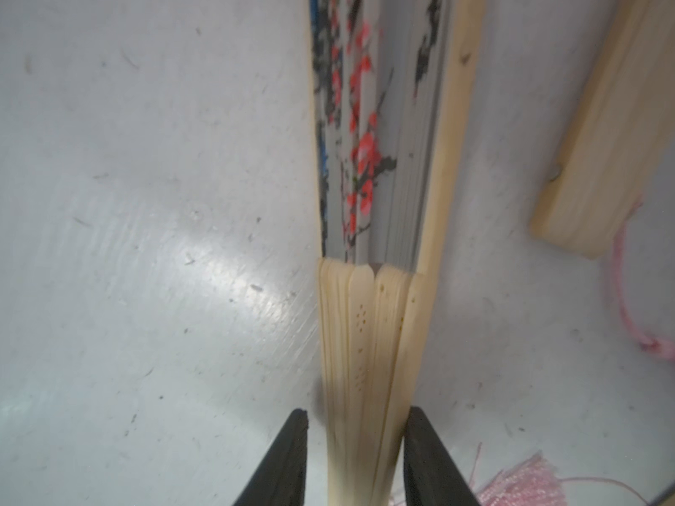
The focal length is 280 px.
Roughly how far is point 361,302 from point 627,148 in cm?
8.0

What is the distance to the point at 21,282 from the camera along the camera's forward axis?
0.089 meters

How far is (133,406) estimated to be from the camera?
0.328 ft

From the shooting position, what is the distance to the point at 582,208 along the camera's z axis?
82 millimetres

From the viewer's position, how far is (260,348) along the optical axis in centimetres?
9.6

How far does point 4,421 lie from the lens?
100mm

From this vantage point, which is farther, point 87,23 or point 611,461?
point 611,461

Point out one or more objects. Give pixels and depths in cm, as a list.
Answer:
- pink tassel (529,486): 10.9 cm

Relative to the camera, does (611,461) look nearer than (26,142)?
No

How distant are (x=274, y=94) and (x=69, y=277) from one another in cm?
8.6

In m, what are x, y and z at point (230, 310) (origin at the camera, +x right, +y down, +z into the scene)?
(-0.036, 0.018, 0.093)

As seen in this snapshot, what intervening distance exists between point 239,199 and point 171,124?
2.7 centimetres

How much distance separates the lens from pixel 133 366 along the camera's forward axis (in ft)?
0.317

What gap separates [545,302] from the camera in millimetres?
95

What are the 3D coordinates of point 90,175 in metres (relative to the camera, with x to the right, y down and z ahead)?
(-0.074, -0.022, 0.082)

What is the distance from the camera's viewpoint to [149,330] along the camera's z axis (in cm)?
9.4
